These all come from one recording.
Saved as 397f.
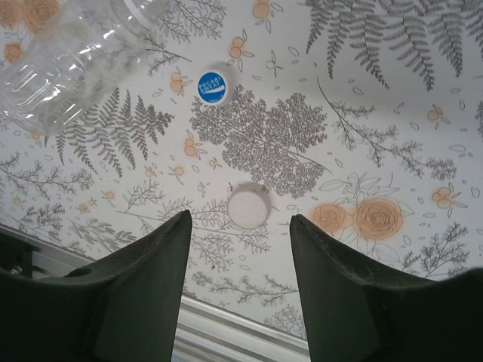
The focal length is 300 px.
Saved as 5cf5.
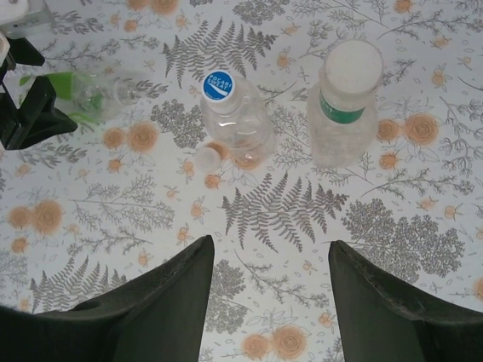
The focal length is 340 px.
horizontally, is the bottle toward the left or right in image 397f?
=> left
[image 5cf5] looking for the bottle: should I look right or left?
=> right
